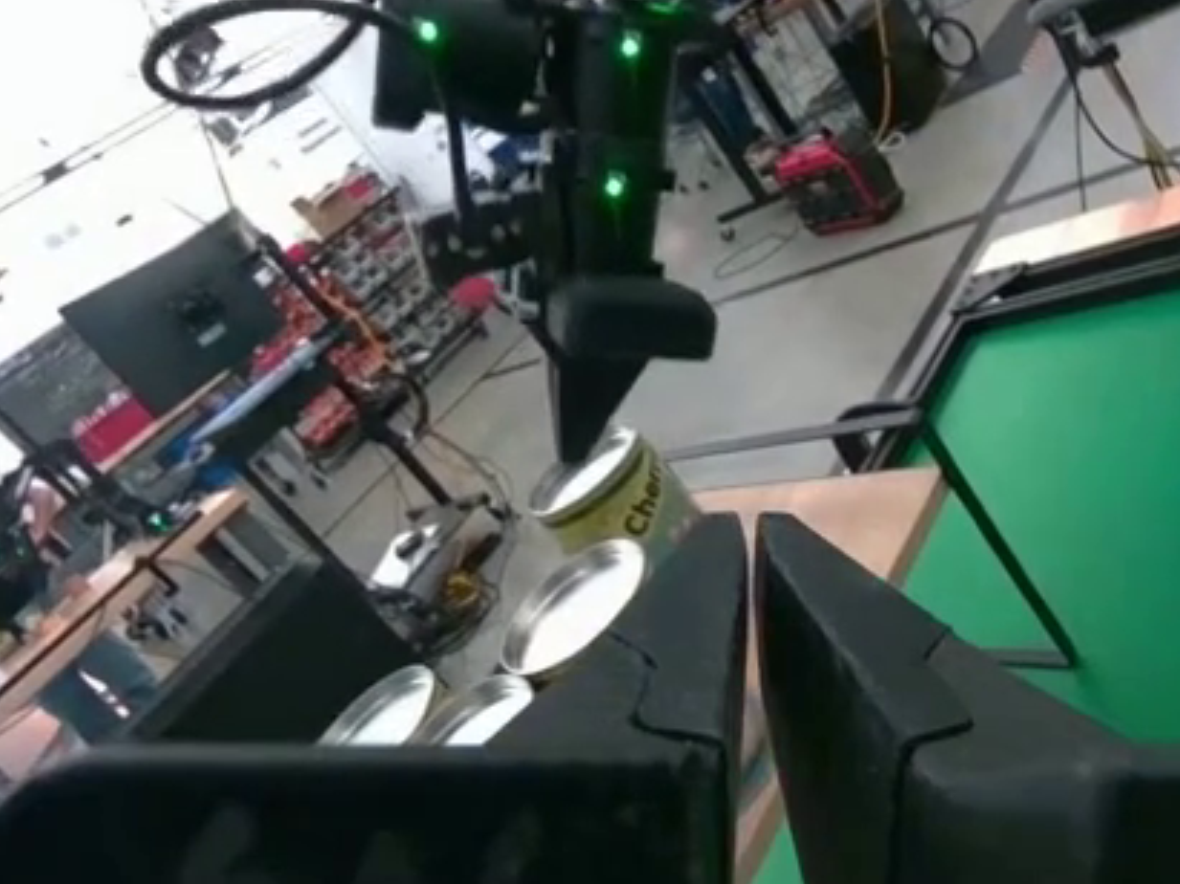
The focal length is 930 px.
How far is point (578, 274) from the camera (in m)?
0.399
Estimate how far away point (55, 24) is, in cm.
441.9
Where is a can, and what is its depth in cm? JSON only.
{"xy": [612, 497], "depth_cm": 43.7}
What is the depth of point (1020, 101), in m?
3.962
